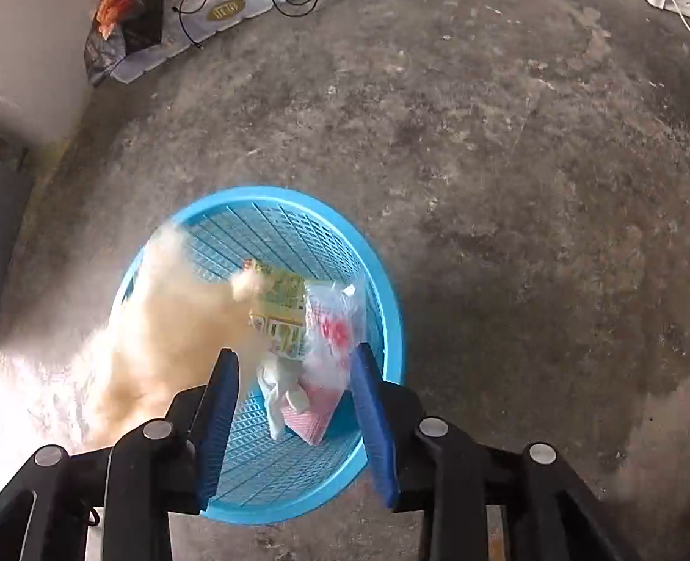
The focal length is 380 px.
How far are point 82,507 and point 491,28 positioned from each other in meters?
0.722

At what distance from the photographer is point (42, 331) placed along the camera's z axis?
24.82 inches

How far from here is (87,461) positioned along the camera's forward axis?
2.50 inches

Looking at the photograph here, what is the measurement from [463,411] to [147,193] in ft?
2.058

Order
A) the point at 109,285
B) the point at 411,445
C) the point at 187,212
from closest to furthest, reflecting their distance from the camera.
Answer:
the point at 411,445, the point at 187,212, the point at 109,285

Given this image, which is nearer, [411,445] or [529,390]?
[411,445]

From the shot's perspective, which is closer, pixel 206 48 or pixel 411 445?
pixel 411 445

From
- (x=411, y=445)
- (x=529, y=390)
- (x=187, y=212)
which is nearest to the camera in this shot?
(x=411, y=445)

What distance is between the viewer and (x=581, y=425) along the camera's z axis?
1.132 feet

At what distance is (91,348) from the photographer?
57.0cm

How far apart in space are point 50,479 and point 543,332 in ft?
1.445

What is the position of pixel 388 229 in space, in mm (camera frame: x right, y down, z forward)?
(55, -64, 468)

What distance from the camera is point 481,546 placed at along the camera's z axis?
0.051m

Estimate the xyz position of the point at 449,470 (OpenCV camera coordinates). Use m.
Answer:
(0.023, 0.039, 0.069)

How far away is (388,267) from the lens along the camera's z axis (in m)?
0.455

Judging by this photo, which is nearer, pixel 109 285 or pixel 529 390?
pixel 529 390

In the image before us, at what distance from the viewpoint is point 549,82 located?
0.450 m

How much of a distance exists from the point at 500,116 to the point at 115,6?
0.788 metres

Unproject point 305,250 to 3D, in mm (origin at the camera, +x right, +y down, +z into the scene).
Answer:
(-36, -27, 340)

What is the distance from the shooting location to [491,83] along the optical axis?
0.476 meters

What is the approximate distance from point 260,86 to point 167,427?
65.9 centimetres

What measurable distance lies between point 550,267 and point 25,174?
128.2 centimetres

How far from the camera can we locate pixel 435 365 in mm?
412
